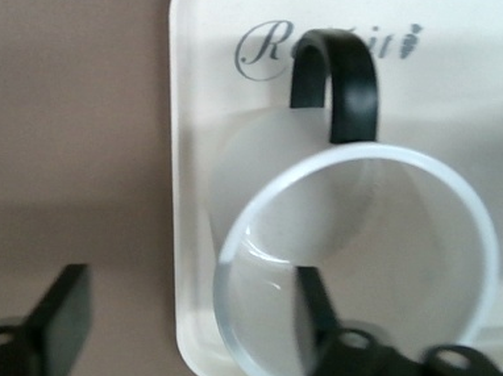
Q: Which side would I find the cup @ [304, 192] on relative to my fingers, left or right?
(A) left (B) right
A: (B)
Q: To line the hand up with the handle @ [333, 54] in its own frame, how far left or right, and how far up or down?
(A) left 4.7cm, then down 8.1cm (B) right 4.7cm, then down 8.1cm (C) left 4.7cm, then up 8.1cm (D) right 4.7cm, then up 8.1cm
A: (D)
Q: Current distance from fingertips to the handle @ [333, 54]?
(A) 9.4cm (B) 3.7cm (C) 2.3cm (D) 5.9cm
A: (A)
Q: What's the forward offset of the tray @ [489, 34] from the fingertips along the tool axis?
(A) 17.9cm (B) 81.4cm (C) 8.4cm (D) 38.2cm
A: (C)
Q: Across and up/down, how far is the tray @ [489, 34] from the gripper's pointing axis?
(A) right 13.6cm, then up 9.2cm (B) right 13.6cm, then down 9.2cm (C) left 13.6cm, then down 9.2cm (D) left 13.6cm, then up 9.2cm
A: (A)
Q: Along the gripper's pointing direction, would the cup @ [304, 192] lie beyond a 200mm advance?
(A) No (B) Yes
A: (A)
